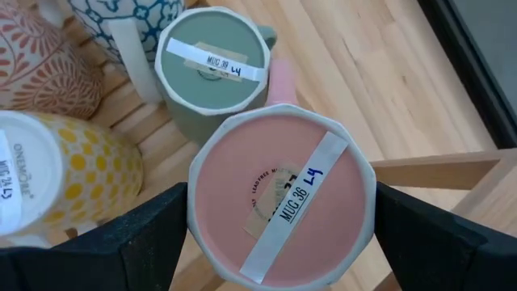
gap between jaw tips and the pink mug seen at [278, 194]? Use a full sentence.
The distance separating the pink mug seen at [278, 194] from the fingertips is 1.1 cm.

